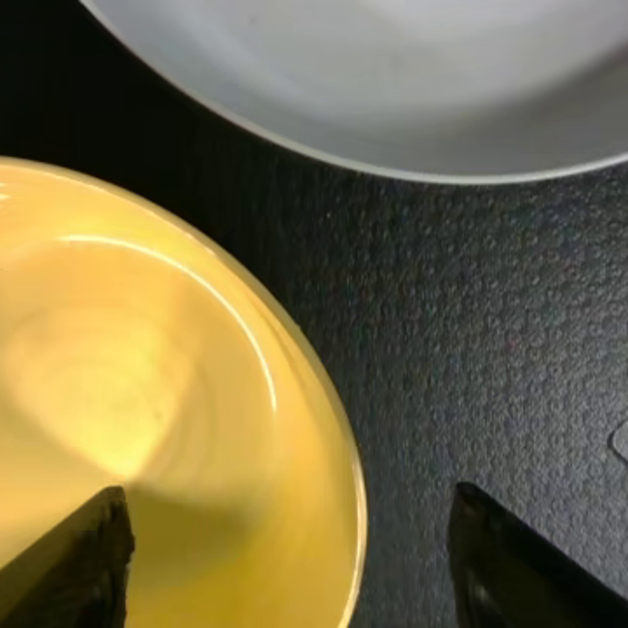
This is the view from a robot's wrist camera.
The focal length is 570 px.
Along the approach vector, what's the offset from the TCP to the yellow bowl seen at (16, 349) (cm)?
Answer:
About 4.6 cm along the axis.
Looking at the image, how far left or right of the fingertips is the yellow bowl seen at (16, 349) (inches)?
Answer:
Roughly 2.6 in left.
